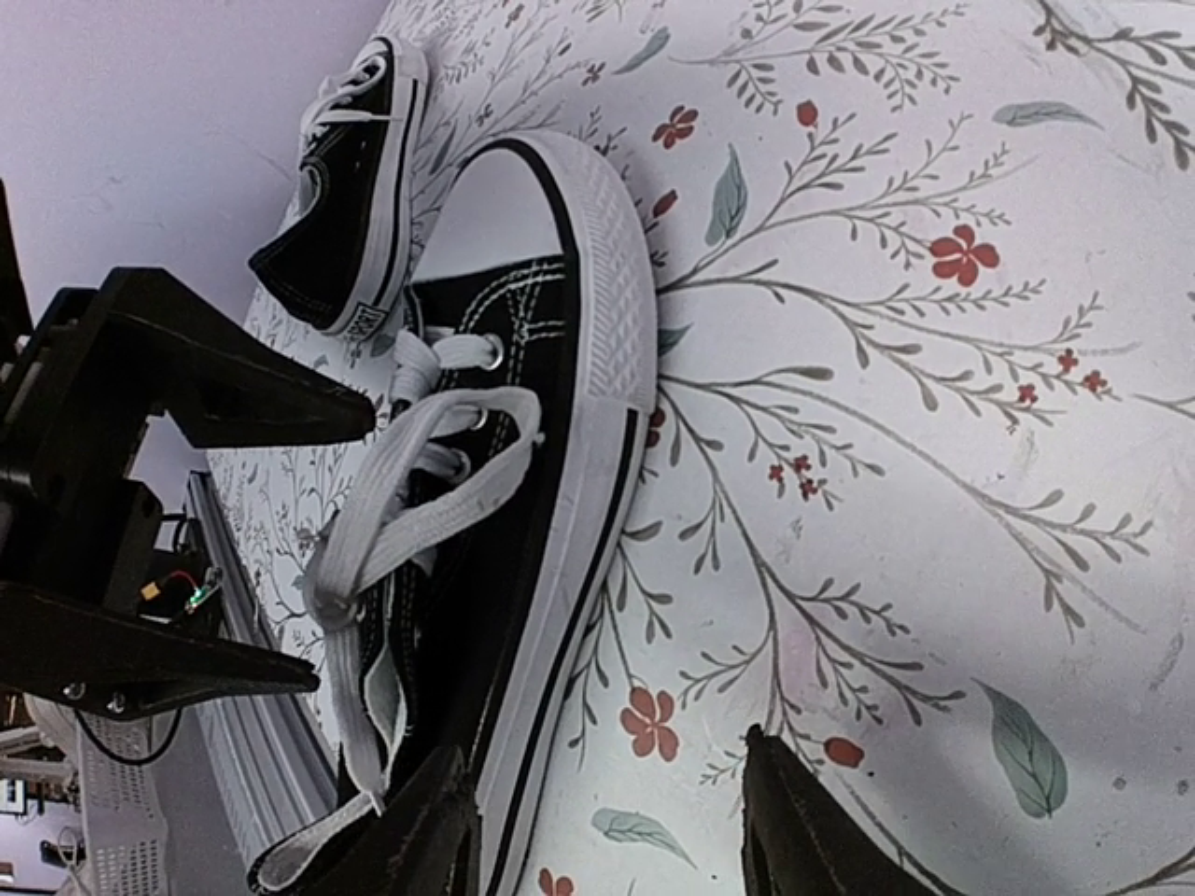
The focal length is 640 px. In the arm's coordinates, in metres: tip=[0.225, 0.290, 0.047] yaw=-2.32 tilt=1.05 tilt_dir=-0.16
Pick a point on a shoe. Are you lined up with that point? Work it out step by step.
Shoe: at (462, 559)
Where the gripper would land if it went straight down: (745, 742)
Offset right in the picture ≈ -0.063 m
Offset up in the picture ≈ 0.045 m
Picture right, in the arm's axes = (cos(yaw), sin(yaw)) = (cos(-2.32), sin(-2.32)) = (-0.681, -0.732)
Picture up, in the arm's axes = (-sin(yaw), cos(yaw)) = (0.732, -0.681)
Move = offset right * picture right + offset up * picture up = -0.063 * (-0.681, -0.732) + 0.045 * (0.732, -0.681) = (0.076, 0.015) m
New position = tip + move = (0.225, 0.290) + (0.076, 0.015) = (0.301, 0.305) m
Distance to move = sqrt(0.076^2 + 0.015^2) = 0.077 m
Lined up (within 0.02 m)? 0.077 >= 0.02, so no
